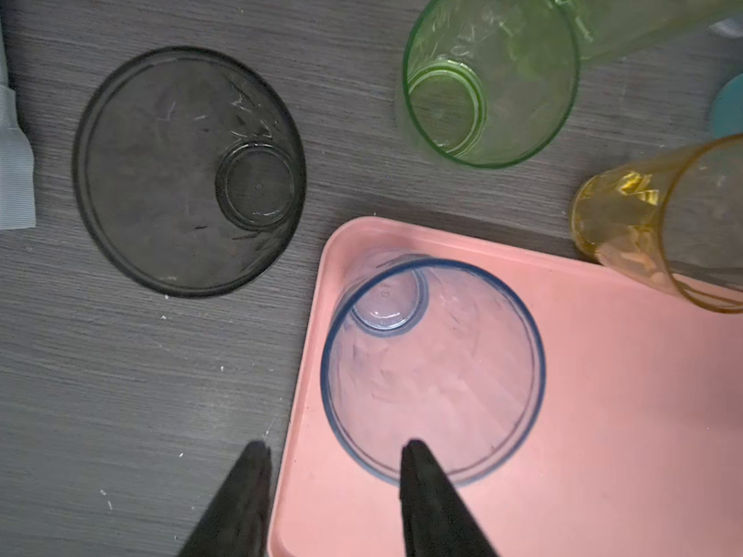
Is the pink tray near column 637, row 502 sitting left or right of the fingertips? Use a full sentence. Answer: From the hand's current position, the pink tray near column 637, row 502 is to the right.
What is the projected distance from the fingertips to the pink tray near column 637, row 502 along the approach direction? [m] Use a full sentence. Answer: Along the gripper's pointing direction, the pink tray near column 637, row 502 lies ahead of the fingertips by 0.120 m.
